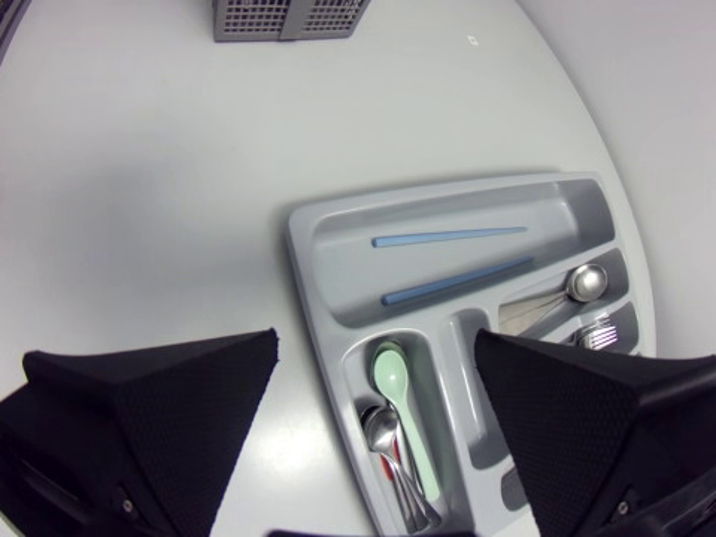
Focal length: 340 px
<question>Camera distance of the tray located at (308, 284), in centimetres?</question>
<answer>20.2 centimetres</answer>
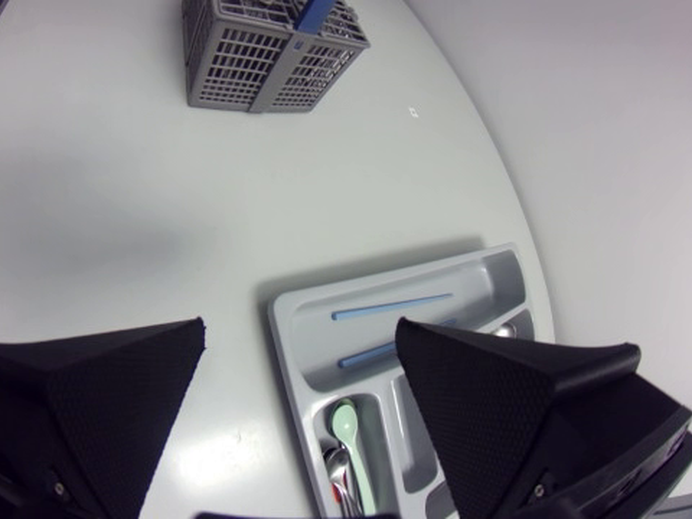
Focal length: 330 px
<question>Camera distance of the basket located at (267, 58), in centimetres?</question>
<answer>23.4 centimetres</answer>
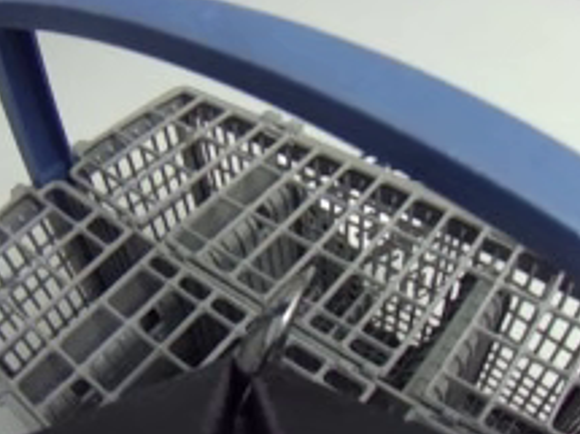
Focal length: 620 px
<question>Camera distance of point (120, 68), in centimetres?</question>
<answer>50.9 centimetres</answer>
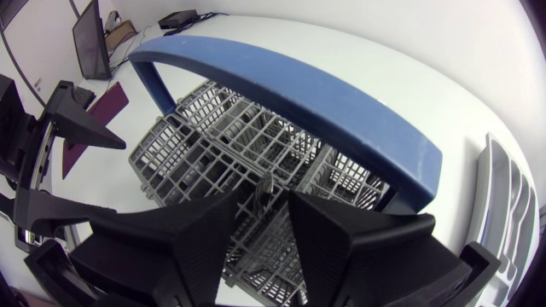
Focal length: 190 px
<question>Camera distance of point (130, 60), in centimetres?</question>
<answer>12.4 centimetres</answer>
